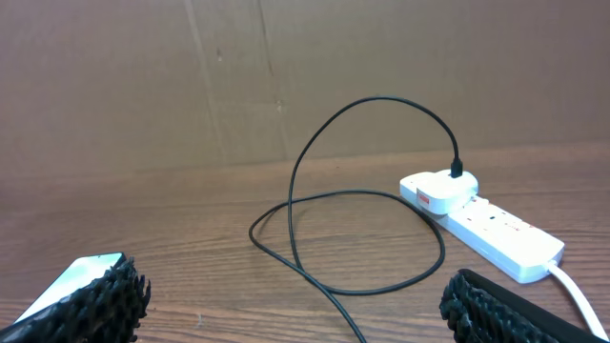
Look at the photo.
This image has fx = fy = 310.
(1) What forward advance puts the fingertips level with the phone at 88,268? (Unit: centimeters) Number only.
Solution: 25
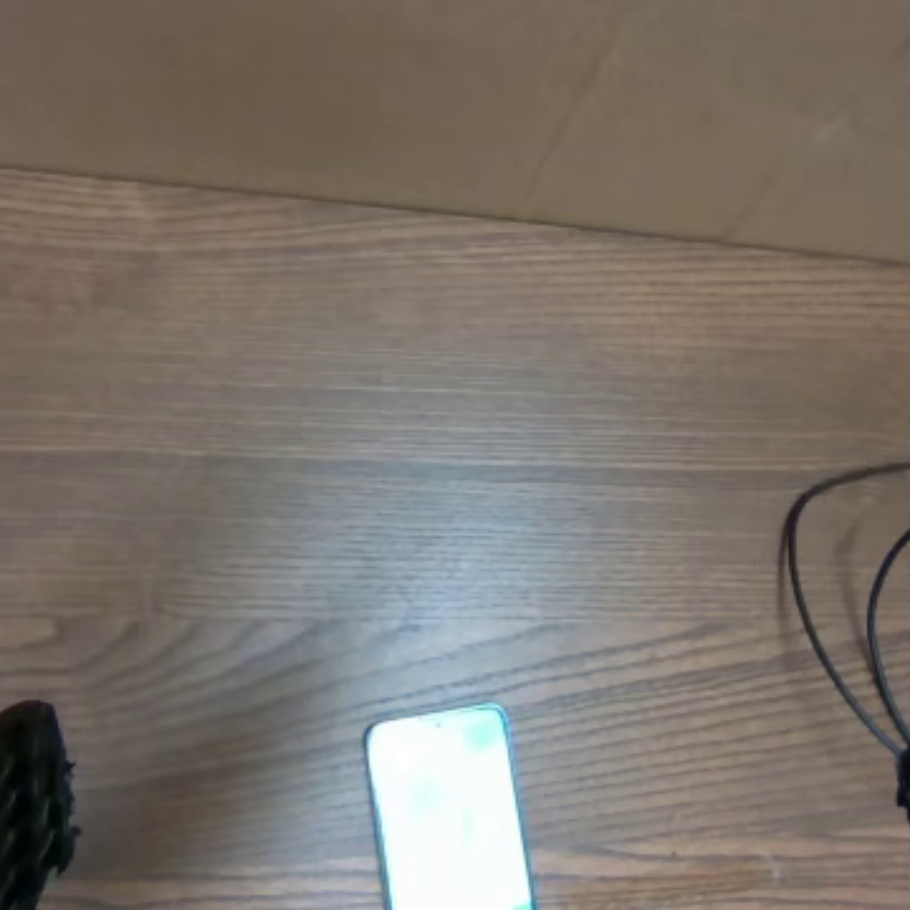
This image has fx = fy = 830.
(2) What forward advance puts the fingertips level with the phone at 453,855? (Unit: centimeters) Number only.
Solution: 22
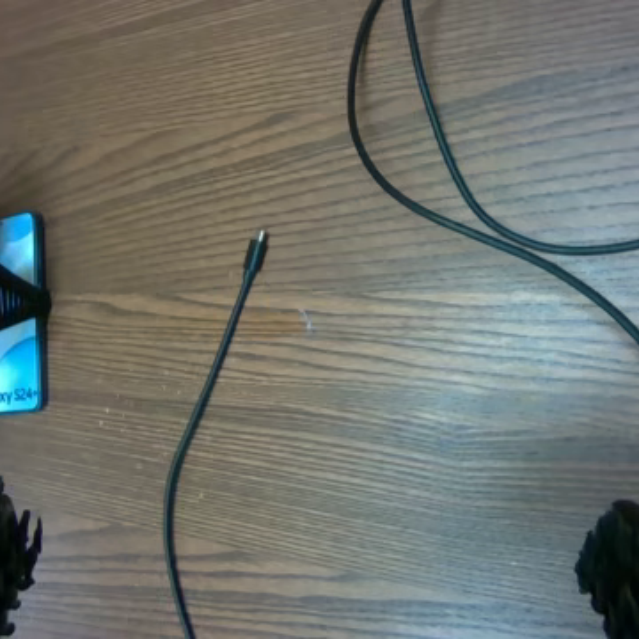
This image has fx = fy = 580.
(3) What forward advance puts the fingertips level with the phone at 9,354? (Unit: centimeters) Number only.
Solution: 32
